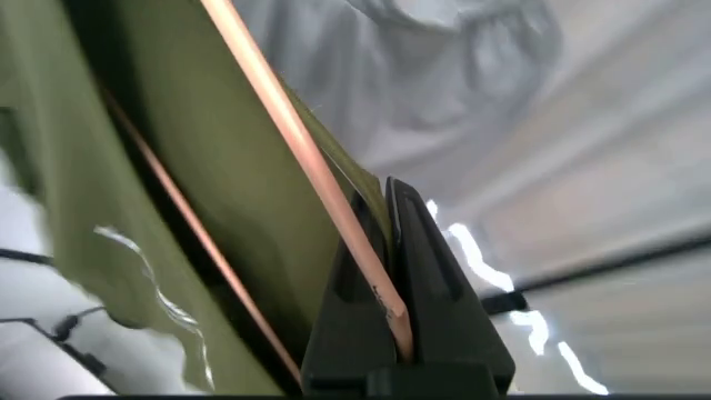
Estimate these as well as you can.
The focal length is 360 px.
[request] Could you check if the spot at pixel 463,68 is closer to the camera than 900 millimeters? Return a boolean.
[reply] true
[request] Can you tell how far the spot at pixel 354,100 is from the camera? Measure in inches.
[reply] The depth is 17.3 inches.
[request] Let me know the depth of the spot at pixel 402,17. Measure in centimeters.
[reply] 33.7 centimeters from the camera.
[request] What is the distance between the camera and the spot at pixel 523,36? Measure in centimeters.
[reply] I'd say 40.2 centimeters.
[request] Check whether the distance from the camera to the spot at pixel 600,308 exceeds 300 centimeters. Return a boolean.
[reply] false
